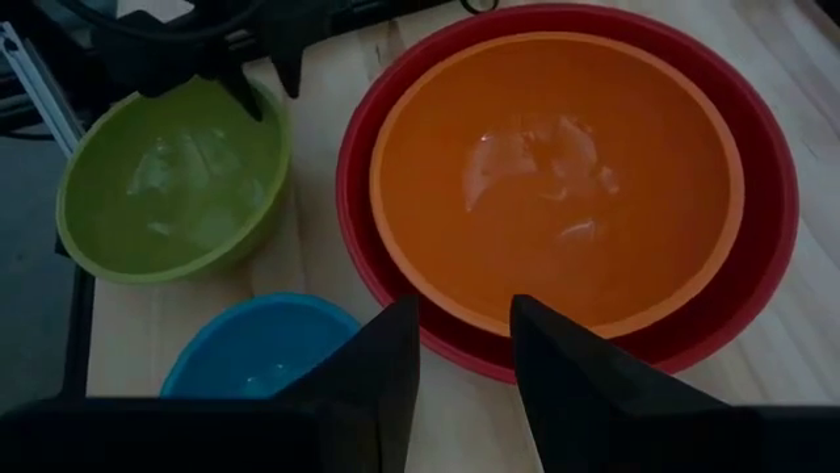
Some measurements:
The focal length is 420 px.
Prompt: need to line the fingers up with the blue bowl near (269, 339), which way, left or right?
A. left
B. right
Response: A.

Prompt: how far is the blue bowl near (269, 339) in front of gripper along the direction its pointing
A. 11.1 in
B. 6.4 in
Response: B.

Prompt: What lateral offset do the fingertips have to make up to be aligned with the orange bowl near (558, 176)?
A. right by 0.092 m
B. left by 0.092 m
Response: A.

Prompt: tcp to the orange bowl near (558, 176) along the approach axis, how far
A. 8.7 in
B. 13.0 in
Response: A.

